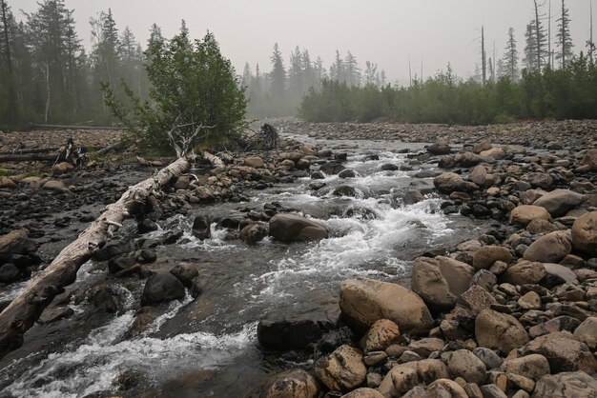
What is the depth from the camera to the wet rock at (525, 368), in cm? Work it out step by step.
Edge pixels: (502, 370), (547, 360)
True size across the line of sight ≈ 35.4 cm
Size in the image = √((547 − 502)² + (370 − 360)²) = 46 px
Focal length ≈ 360 px
Distance from the camera = focal length × true size ÷ size in the image = 360 × 35.4 ÷ 46 = 277.0 cm
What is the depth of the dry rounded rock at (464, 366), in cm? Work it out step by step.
Edge pixels: (441, 357), (486, 372)
True size across the line of sight ≈ 37.8 cm
Size in the image = √((486 − 441)² + (372 − 357)²) = 47 px
Distance from the camera = focal length × true size ÷ size in the image = 360 × 37.8 ÷ 47 = 289.5 cm
